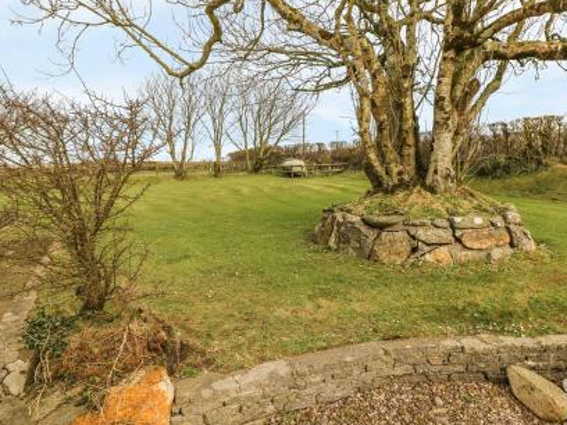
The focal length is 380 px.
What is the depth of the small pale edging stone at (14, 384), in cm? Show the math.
Opposite edges: (14, 371), (15, 396)
Physical size ~ 20.1 cm
Size in pixels = sqrt((15 - 14)**2 + (396 - 371)**2) = 25 px
Depth = focal length * physical size / size in pixels = 380 * 20.1 / 25 = 305.5 cm
